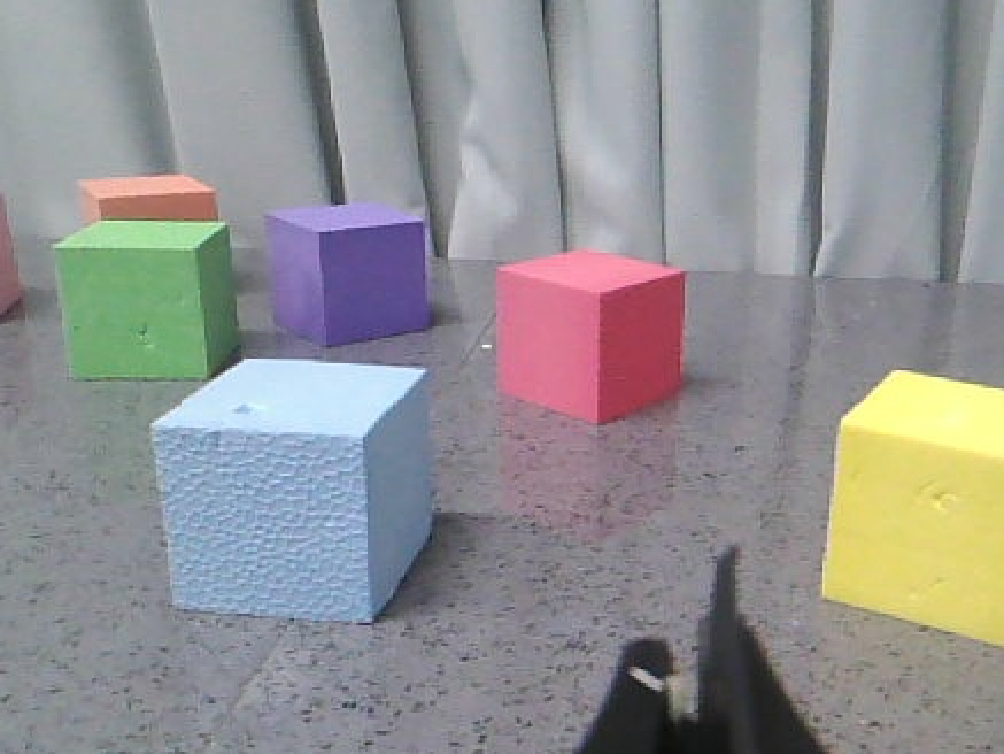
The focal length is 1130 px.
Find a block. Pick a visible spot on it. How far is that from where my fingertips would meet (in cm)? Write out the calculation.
Where the fingertips would meet: at (702, 720), depth ≈ 11.7 cm
Block: at (952, 472), depth ≈ 32.4 cm
Forward = object depth − fingertip depth = 32.4 − 11.7 = 20.7 cm
Right of the fingertips ≈ 7.7 cm
Down from the fingertips ≈ -1.4 cm
Straight-line distance = √(forward² + right² + down²) = √(20.7² + 7.7² + (-1.4)²) = 22.1 cm
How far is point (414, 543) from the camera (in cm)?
36.7
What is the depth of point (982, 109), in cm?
73.0
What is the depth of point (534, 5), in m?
0.730
